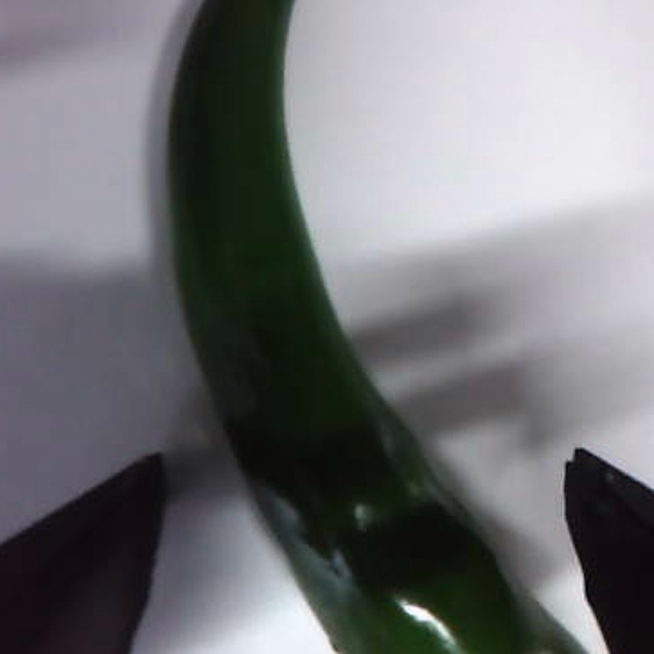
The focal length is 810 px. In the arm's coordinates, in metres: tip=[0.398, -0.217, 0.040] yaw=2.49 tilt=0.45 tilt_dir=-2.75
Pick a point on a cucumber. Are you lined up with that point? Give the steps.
Cucumber: at (315, 423)
Where the gripper would land: (365, 480)
Error right in the image ≈ -0.010 m
Error up in the image ≈ 0.010 m
Image right, in the arm's axes = (cos(yaw), sin(yaw)) = (cos(2.49), sin(2.49)) = (-0.795, 0.606)
Image up, in the arm's axes = (-sin(yaw), cos(yaw)) = (-0.606, -0.795)
Move = error right × image right + error up × image up = -0.010 × (-0.795, 0.606) + 0.010 × (-0.606, -0.795) = (0.002, -0.014) m
Target = tip + move = (0.398, -0.217) + (0.002, -0.014) = (0.400, -0.231) m
Length of the move = √(0.002² + (-0.014)²) = 0.014 m
Lined up (within 0.02 m)? 0.014 < 0.02, so yes
